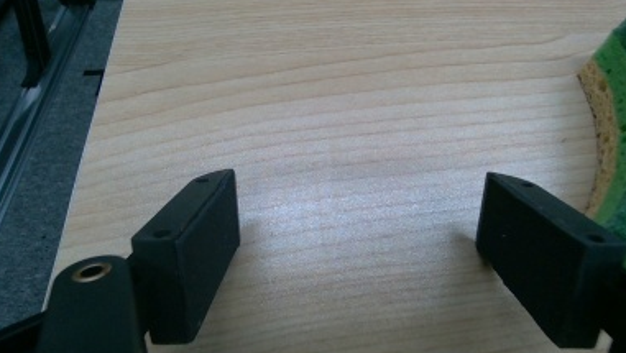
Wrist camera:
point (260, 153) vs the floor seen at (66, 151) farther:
The floor seen at (66, 151).
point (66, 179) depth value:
116 centimeters.
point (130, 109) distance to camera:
13 centimeters.
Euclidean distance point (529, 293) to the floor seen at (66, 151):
143 centimeters.
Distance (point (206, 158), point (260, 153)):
2 centimeters.
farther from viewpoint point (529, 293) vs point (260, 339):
Point (260, 339).
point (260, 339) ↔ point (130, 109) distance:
9 centimeters.
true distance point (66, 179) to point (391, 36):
130 centimeters.
